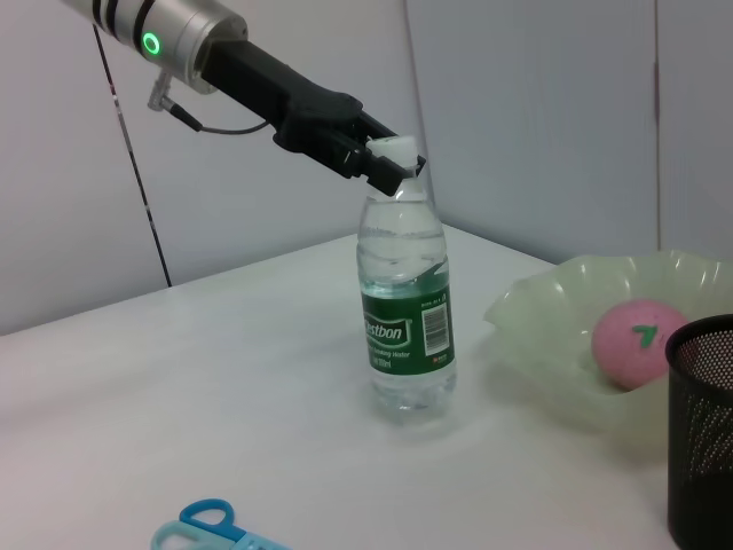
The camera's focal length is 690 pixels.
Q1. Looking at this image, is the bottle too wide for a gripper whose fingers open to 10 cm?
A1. no

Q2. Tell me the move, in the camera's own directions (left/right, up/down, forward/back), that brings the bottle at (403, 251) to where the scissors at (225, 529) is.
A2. left by 10.7 cm; down by 16.5 cm; back by 2.3 cm

